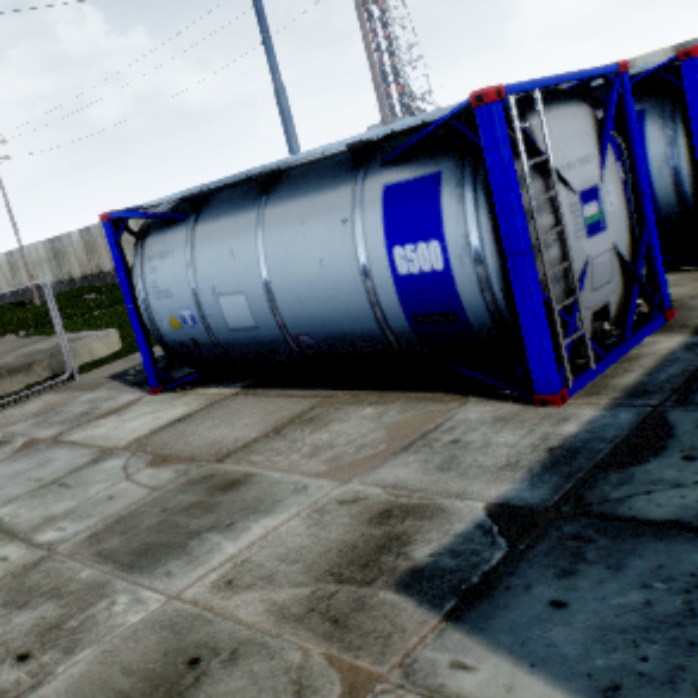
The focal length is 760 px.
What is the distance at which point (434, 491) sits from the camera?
20.8ft

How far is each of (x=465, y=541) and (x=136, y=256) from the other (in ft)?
25.4

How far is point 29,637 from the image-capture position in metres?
5.34

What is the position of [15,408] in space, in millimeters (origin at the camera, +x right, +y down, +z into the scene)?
(-6337, 1135, 13733)

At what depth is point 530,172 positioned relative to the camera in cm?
762

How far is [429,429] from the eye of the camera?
25.4 ft

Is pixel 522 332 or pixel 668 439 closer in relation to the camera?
pixel 668 439

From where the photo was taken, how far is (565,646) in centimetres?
419

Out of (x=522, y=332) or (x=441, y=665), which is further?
(x=522, y=332)

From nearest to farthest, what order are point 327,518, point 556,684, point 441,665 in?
point 556,684 < point 441,665 < point 327,518

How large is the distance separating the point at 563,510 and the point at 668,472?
844 mm

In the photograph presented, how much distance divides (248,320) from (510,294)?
12.5ft

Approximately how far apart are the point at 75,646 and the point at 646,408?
508 centimetres

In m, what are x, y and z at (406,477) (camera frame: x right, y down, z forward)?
(0.45, 1.10, 6.72)

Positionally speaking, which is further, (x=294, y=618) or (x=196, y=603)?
(x=196, y=603)

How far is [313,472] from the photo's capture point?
729 centimetres

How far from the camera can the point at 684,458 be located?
19.7ft

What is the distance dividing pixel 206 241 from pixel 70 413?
4188 millimetres

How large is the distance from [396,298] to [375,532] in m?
3.20

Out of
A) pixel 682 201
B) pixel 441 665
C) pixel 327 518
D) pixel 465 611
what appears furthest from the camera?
pixel 682 201

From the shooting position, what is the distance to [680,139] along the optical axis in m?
11.1

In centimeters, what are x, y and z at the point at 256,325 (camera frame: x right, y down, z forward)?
(-127, -32, 1006)

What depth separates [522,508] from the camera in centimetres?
575
